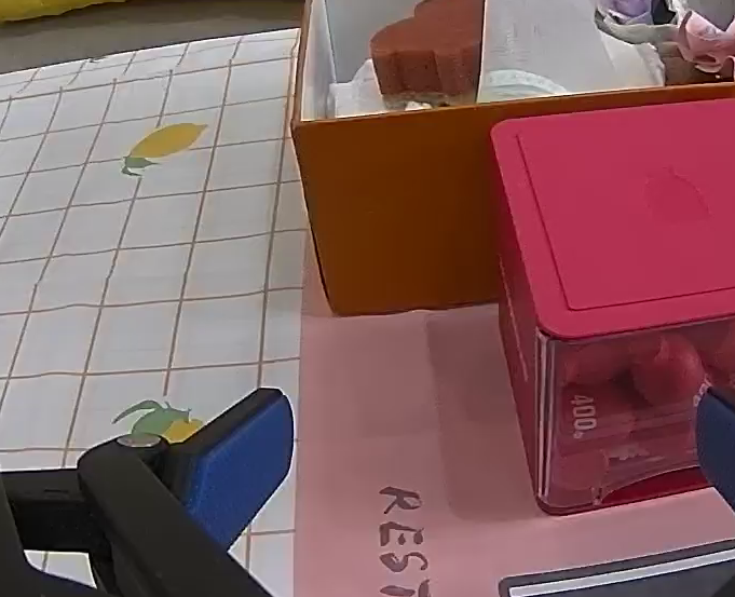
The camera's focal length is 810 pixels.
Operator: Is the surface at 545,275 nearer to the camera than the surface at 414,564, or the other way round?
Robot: The surface at 545,275.
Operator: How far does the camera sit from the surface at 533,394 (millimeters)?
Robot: 284 mm.
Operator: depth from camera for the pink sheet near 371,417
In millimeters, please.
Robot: 369 mm.
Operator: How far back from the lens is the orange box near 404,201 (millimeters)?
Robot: 357 mm.
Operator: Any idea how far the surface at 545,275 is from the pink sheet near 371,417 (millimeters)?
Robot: 141 mm.
